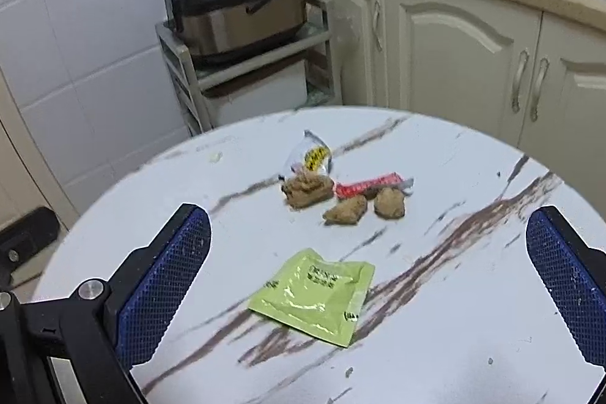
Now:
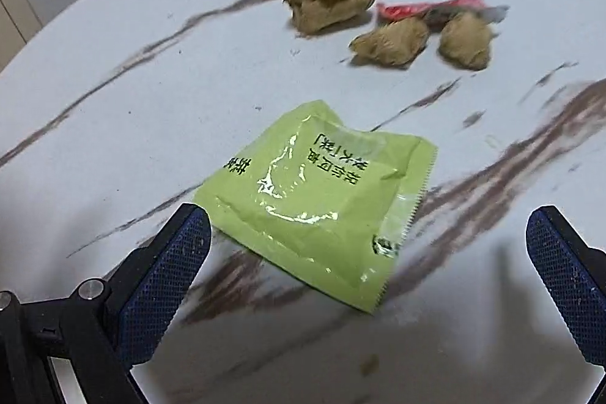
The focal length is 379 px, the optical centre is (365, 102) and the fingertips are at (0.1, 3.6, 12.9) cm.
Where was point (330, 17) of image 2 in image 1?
[309, 198]
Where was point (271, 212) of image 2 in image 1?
[291, 304]
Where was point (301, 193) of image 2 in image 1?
[305, 294]
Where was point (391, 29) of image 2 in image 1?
[344, 204]
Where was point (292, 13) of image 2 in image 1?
[286, 197]
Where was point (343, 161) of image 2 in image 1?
[325, 277]
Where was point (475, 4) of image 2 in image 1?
[393, 180]
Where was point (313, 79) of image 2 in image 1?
[304, 236]
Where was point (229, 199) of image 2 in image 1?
[269, 300]
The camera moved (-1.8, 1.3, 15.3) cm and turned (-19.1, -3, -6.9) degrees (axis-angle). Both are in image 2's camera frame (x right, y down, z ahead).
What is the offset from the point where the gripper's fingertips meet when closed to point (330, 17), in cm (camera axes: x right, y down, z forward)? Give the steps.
Match in image 1: (309, 198)
Lens distortion: too large to triangulate
Estimated depth ~ 20.3 cm
Right of the camera = (x - centre x) * depth / focal length = (330 - 365) * 20.3 / 379 = -1.9 cm
Down from the camera = (y - centre y) * depth / focal length = (17 - 102) * 20.3 / 379 = -4.6 cm
Offset = (right, down, depth) - fingertips = (-1.9, -4.6, 20.3) - (0.1, 3.6, 12.9) = (-2.0, -8.2, 7.4) cm
Between the fingers? no
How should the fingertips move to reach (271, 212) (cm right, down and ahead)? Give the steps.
Match in image 1: (291, 304)
Lens distortion: too large to triangulate
Estimated depth ~ 13.6 cm
Right of the camera ~ -3.5 cm
Down from the camera ~ 4.1 cm
Offset = (right, down, depth) - fingertips = (-3.5, 4.1, 13.6) - (0.1, 3.6, 12.9) = (-3.6, 0.5, 0.7) cm
Between the fingers? maybe
